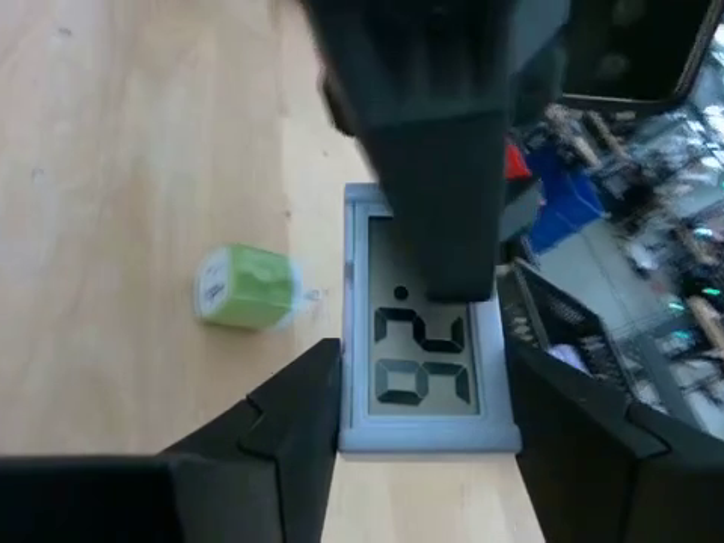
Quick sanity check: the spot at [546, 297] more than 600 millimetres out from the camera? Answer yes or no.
no
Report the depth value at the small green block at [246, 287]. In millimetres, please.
188
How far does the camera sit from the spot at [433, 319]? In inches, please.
4.1
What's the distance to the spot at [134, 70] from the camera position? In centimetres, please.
24.8
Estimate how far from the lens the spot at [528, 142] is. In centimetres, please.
291.4
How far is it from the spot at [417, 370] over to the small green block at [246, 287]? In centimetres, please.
10.7
